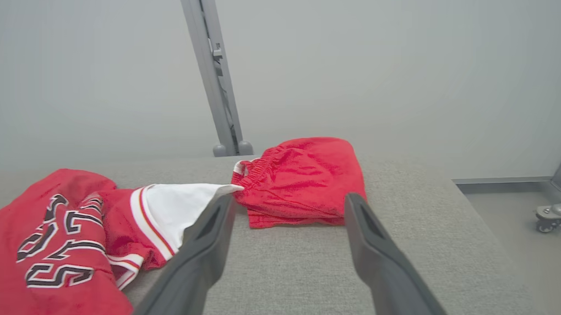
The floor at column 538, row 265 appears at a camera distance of 24.1 inches.
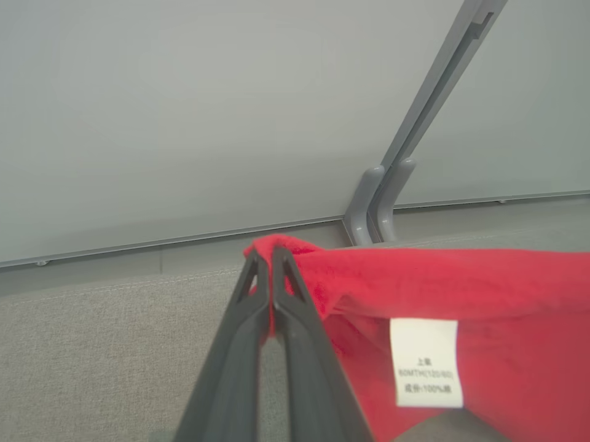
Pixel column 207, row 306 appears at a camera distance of 10.9 inches.
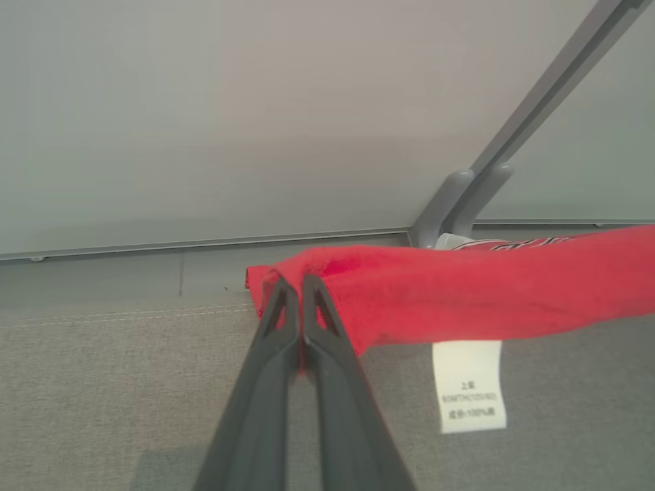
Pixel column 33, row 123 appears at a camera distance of 11.9 inches.
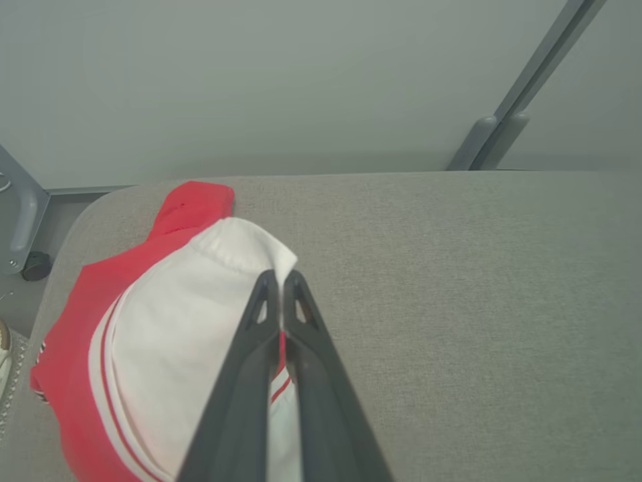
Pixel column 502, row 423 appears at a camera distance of 10.1 inches.
